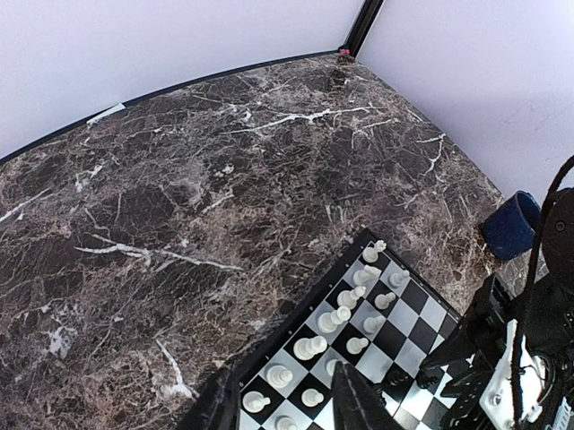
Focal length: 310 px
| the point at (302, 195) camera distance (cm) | 36.7 |
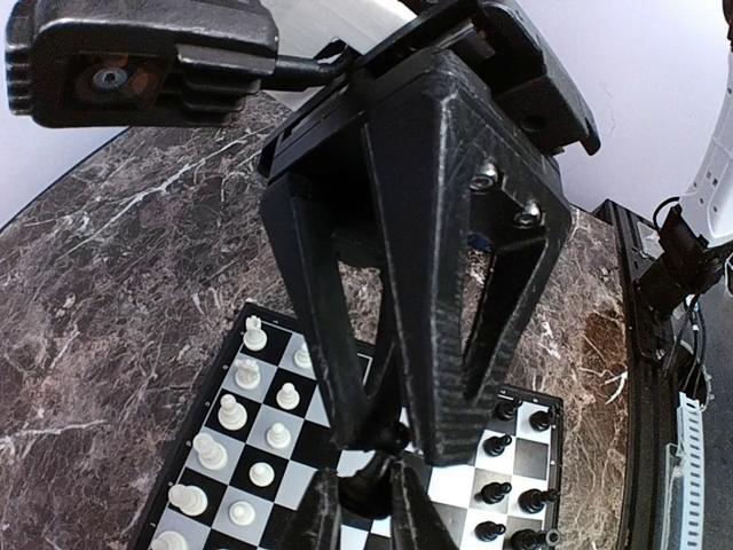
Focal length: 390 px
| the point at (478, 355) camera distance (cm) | 9.0 |
